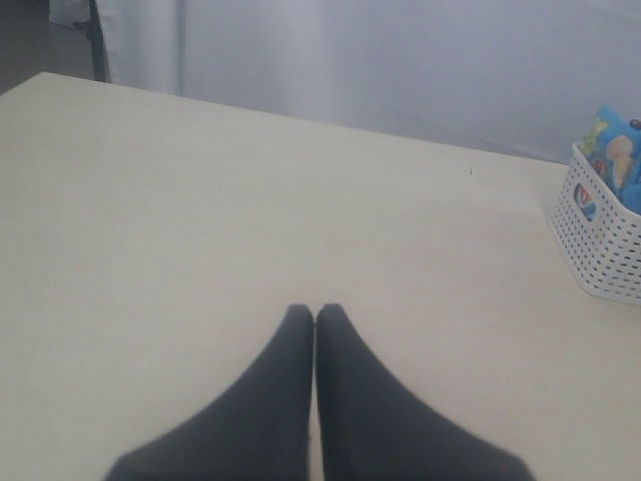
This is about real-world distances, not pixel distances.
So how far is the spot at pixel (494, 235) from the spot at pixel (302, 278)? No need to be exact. 23 centimeters.
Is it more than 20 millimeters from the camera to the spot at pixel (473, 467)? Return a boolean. True
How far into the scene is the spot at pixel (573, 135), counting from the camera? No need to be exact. 86 centimeters.
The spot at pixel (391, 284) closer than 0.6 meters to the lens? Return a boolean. True
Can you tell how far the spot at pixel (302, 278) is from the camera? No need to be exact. 43 centimeters.
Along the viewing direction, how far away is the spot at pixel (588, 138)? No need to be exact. 53 centimeters.
